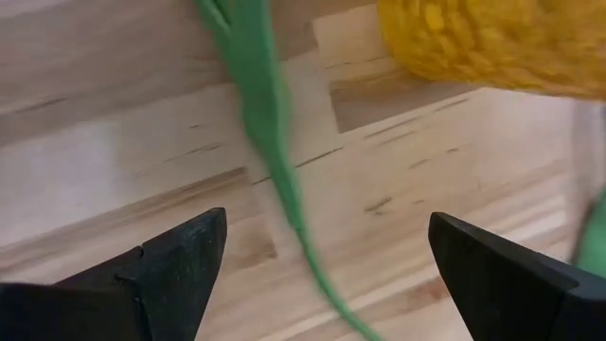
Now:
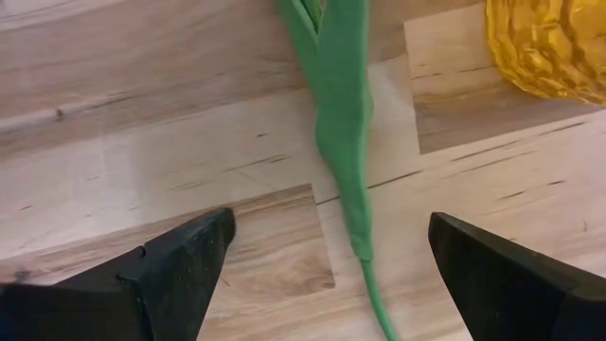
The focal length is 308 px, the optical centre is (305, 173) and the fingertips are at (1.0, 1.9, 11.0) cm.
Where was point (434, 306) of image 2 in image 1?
[365, 266]
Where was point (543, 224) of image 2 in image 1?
[447, 187]
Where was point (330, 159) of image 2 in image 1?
[260, 144]
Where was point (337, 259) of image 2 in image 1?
[276, 232]
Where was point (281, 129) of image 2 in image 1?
[213, 120]
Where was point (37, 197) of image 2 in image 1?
out of view
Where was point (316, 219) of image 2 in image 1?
[252, 198]
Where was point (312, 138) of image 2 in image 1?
[242, 127]
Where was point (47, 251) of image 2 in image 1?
out of view
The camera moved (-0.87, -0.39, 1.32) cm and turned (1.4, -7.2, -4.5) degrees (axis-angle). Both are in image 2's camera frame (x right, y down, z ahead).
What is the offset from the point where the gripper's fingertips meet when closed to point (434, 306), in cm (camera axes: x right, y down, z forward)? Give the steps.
In image 1: (365, 266)
Lens distortion: small
Corrected for the turn = (365, 266) rotated by (-1.4, 7.2, 4.5) degrees = (399, 284)
Disparity in x = 399 - 434 = -35 px
Pixels from centre = 399 - 305 = 94 px
Depth = (focal length * move right - pixels from centre * move ahead) / disparity = (308 * (-0.87) - 94 * 1.32) / (-35) = (-267.96 - 124.08) / (-35) = -392.04 / (-35) = 11.2 cm
Right of the camera = (x - centre x) * depth / focal length = (434 - 305) * 11.2 / 308 = 4.7 cm
Down from the camera = (y - centre y) * depth / focal length = (306 - 173) * 11.2 / 308 = 4.8 cm
From the fingertips = (right, down, depth) - fingertips = (4.7, 4.8, 11.2) - (1.0, 1.9, 11.0) = (3.7, 2.9, 0.2) cm
Is that point where the fingertips would close? no
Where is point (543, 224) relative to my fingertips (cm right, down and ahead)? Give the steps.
In image 1: (447, 187)
Lens distortion: small
Corrected for the turn = (447, 187) rotated by (-1.4, 7.2, 4.5) degrees = (495, 209)
Disparity in x = 495 - 543 = -48 px
Pixels from centre = 495 - 305 = 190 px
Depth = (focal length * move right - pixels from centre * move ahead) / disparity = (308 * (-0.87) - 190 * 1.32) / (-48) = (-267.96 - 250.8) / (-48) = -518.76 / (-48) = 10.8 cm
Right of the camera: about 8.5 cm
Down from the camera: about 1.8 cm
From the fingertips = (right, down, depth) - fingertips = (8.5, 1.8, 10.8) - (1.0, 1.9, 11.0) = (7.5, -0.1, -0.2) cm
Is that point where the fingertips would close? no
